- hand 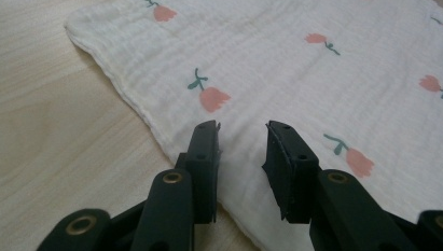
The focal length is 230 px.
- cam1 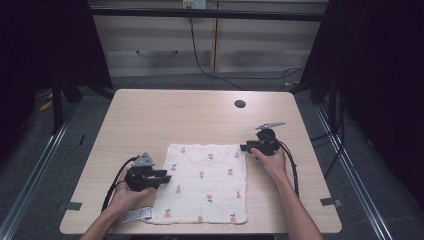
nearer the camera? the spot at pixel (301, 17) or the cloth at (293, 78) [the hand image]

cloth at (293, 78)

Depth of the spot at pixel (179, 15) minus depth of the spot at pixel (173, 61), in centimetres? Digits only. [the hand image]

2

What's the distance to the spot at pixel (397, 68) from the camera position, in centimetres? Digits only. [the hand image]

18

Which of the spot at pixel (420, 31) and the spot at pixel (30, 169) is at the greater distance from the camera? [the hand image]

spot at pixel (420, 31)

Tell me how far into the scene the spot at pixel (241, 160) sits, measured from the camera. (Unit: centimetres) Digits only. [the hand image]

10

